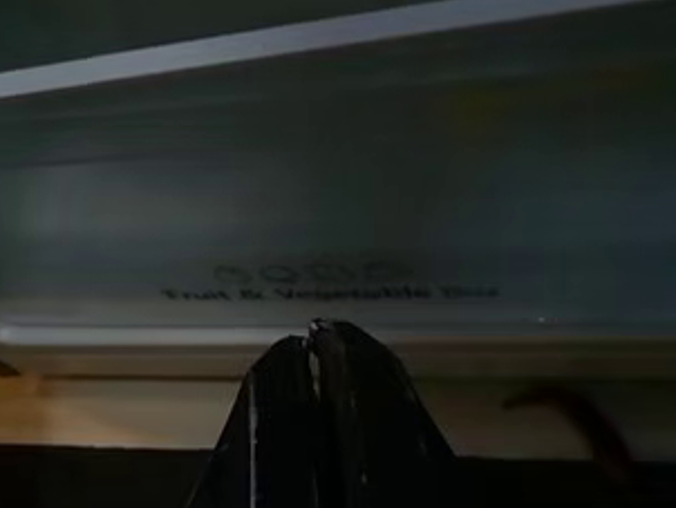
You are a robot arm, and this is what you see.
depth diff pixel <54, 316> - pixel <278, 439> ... 53.9 cm
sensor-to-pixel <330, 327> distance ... 10.1 cm
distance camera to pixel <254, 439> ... 8.3 cm
